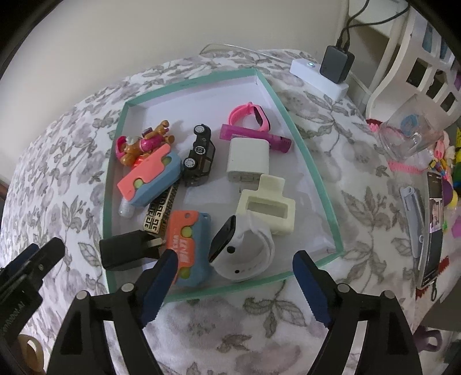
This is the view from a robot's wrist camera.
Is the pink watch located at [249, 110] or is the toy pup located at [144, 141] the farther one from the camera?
the pink watch
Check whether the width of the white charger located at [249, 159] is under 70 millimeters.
yes
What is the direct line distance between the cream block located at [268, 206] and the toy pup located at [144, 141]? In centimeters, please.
16.0 centimeters
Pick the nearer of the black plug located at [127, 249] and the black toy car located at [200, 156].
the black plug
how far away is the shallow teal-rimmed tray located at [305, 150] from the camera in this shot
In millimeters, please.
174 millimeters
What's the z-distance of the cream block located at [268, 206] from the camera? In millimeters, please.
160 millimeters
